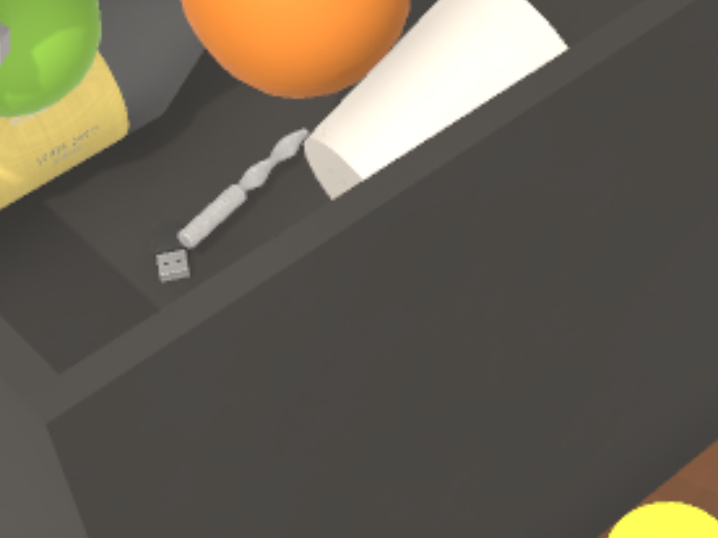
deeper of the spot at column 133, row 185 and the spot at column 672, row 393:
The spot at column 133, row 185.
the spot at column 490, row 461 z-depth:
55.4 cm.
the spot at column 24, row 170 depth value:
75.4 cm.
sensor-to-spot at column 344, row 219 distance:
44.6 cm.
